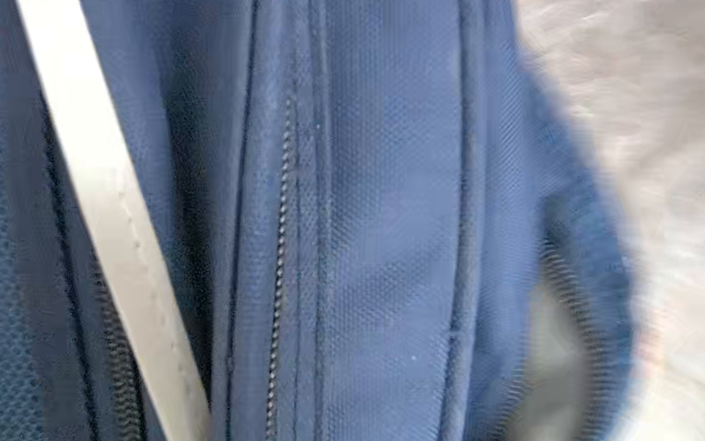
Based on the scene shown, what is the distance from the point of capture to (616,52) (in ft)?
0.890

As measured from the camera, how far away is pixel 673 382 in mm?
259

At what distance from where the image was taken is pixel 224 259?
0.084 m

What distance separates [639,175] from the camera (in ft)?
0.875

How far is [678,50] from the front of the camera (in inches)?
11.35

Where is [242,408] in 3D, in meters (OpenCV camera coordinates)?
(-0.018, 0.030, 0.079)

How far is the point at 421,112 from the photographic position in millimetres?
111

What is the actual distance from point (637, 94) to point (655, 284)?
0.274 ft

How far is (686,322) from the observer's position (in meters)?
0.267

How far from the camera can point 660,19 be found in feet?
0.938

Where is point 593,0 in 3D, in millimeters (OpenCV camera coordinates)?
(107, -94, 270)

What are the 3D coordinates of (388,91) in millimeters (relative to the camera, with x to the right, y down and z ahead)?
(6, -24, 107)

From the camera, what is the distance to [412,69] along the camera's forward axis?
0.359ft
